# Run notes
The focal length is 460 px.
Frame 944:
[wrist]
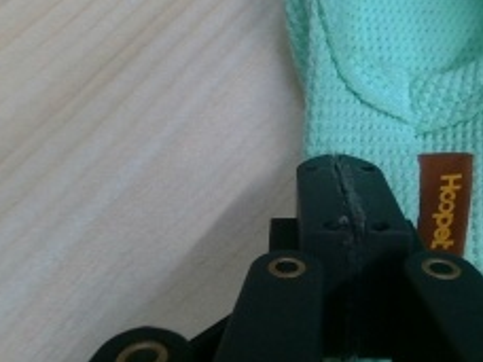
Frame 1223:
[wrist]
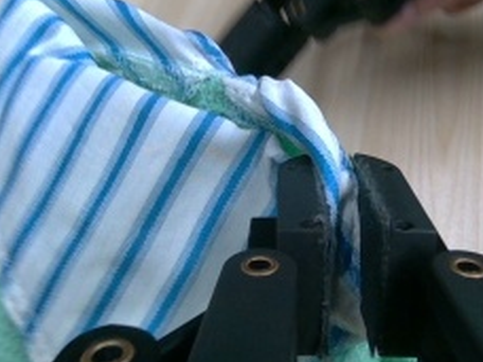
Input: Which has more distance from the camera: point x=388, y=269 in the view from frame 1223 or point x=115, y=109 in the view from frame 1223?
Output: point x=115, y=109 in the view from frame 1223
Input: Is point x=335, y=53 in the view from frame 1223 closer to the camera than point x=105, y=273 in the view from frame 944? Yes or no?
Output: No
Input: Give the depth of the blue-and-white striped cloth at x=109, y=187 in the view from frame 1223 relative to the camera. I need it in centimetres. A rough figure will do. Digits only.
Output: 10
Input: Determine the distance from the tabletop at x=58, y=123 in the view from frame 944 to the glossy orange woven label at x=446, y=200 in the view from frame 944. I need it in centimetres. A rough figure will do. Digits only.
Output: 10
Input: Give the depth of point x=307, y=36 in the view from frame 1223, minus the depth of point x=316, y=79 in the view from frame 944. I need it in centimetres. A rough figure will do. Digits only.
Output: 5
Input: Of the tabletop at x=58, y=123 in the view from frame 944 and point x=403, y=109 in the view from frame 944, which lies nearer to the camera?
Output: point x=403, y=109 in the view from frame 944
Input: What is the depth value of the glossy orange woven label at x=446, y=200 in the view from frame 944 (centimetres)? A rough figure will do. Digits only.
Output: 9
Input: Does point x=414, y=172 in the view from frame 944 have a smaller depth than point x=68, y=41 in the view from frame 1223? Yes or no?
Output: Yes
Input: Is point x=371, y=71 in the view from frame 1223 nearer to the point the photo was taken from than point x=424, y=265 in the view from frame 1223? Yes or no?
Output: No
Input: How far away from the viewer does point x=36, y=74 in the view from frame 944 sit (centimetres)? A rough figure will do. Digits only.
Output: 13
